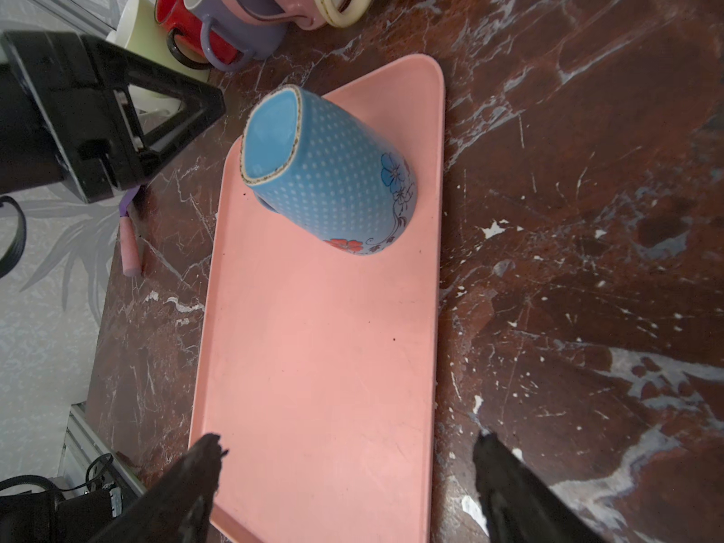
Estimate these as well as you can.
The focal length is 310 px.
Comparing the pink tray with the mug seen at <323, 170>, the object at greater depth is the pink tray.
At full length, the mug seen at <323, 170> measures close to 12.0 cm.
